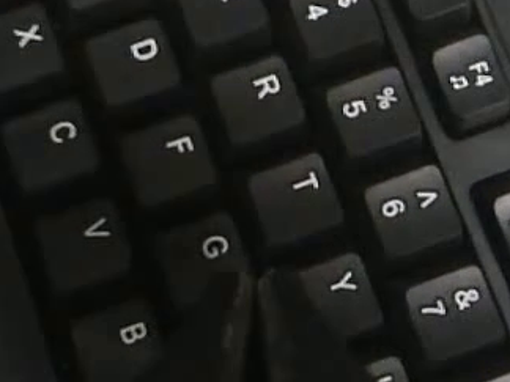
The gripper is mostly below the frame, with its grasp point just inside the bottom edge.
What's the straight-line gap from fingertip to the keyboard at (137, 44), in mm? Leave out the unit. Answer: 61
